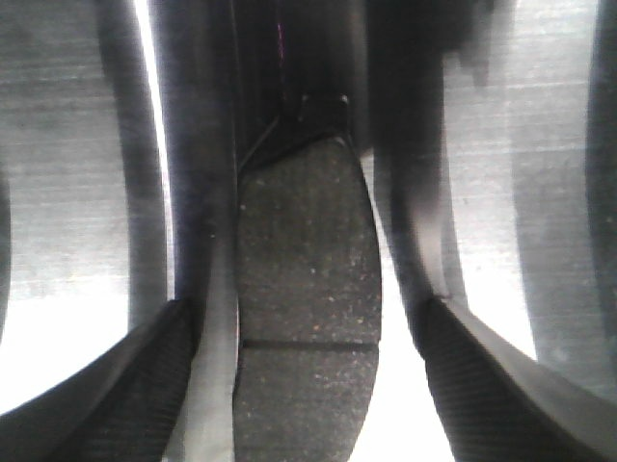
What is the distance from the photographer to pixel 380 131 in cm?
11.4

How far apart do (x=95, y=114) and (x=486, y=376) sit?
0.328ft

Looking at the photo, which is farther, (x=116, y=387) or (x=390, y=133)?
(x=390, y=133)

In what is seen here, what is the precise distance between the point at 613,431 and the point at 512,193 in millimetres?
64

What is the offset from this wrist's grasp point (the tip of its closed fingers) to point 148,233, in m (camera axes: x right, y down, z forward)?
(-0.041, -0.025, 0.002)

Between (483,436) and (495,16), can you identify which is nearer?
(483,436)

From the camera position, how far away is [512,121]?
11.3cm

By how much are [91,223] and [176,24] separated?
5.4 centimetres

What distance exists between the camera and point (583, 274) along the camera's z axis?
129 mm

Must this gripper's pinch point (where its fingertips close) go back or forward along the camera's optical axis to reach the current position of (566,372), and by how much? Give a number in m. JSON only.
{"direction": "forward", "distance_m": 0.019}

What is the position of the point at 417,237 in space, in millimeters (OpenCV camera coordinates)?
(29, 6, 124)

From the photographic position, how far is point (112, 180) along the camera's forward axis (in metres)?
0.12

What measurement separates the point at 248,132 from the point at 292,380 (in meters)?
0.06

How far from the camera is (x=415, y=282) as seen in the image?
129 mm

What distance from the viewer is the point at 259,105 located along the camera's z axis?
0.364 feet

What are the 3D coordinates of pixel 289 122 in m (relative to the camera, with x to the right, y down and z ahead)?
(-0.004, -0.021, 0.108)

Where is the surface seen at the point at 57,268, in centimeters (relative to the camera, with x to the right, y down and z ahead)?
(-6.6, 1.4, 12.6)

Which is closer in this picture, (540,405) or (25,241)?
(540,405)

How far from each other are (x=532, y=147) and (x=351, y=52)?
0.05 m

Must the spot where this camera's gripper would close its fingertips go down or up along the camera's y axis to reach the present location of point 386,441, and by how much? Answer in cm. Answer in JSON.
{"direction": "down", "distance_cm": 4.0}

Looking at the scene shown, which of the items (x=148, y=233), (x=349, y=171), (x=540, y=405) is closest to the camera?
(x=540, y=405)

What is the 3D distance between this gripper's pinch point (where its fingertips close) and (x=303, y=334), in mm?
12

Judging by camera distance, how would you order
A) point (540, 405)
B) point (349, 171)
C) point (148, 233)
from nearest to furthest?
point (540, 405) < point (349, 171) < point (148, 233)

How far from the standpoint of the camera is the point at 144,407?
83 mm

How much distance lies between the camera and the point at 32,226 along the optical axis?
12.2cm

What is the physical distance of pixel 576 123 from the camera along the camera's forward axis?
0.11 metres

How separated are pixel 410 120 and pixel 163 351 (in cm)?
7.4
